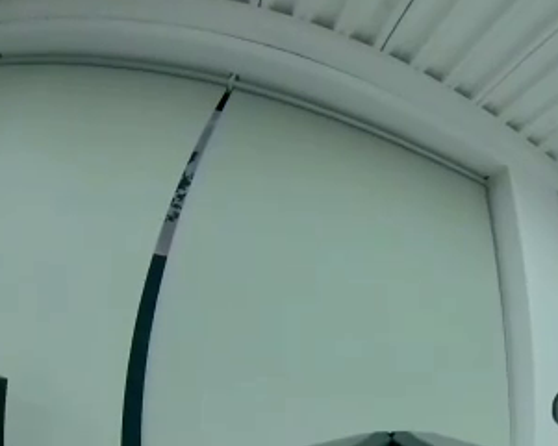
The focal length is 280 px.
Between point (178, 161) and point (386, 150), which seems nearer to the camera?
point (178, 161)

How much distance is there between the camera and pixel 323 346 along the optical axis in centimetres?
102.7

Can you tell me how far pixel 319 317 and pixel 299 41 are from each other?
141.4 cm

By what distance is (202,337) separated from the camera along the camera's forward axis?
1023 millimetres

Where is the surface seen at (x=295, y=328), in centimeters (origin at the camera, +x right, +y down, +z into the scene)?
(5.1, 40.7, 105.6)

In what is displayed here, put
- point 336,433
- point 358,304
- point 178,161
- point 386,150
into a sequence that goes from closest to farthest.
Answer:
point 336,433 < point 358,304 < point 178,161 < point 386,150

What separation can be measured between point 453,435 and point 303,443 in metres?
0.704

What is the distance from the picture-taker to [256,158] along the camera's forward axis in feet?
4.621

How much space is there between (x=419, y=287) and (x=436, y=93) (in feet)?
3.926

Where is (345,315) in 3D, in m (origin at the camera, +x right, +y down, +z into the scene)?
(0.262, 0.379, 1.091)

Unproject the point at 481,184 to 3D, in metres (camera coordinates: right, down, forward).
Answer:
(1.325, -0.335, 1.598)

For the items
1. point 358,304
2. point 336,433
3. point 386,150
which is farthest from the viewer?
point 386,150

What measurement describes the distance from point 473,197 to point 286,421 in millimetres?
1665

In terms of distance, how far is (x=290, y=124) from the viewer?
1536 mm

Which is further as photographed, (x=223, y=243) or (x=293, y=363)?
(x=223, y=243)

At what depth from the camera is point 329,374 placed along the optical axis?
3.199ft

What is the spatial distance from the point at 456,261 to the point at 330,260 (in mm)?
711

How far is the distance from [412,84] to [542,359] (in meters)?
1.713

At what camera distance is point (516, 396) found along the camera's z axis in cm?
85.6

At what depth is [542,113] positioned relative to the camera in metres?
1.361

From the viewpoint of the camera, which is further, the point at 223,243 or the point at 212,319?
the point at 223,243

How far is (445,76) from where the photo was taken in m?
1.475

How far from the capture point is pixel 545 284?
1084 mm
